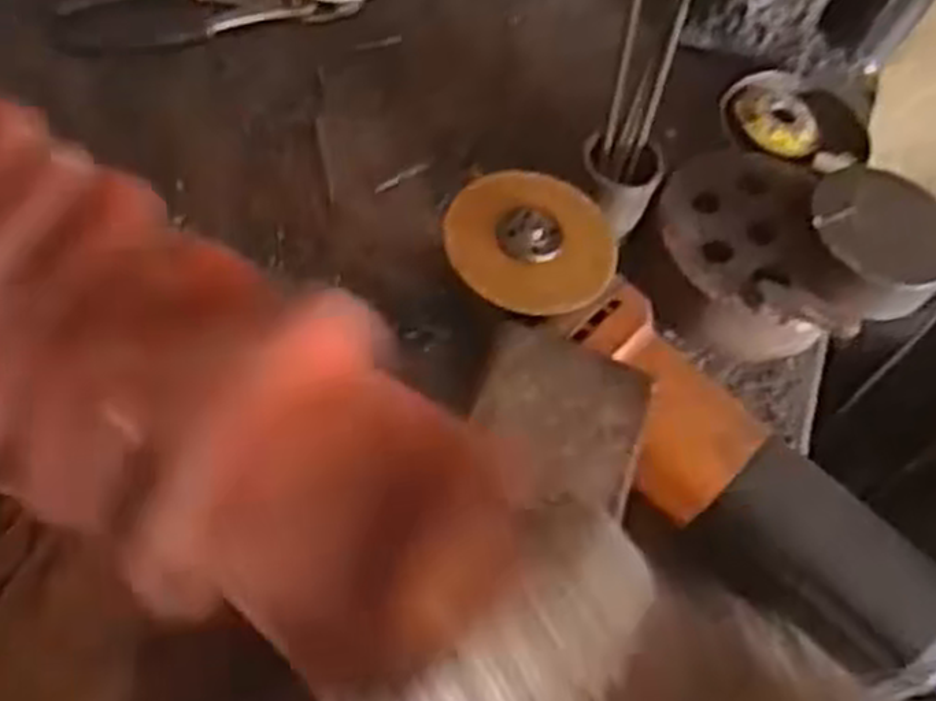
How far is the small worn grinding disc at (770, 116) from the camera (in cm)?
66.3
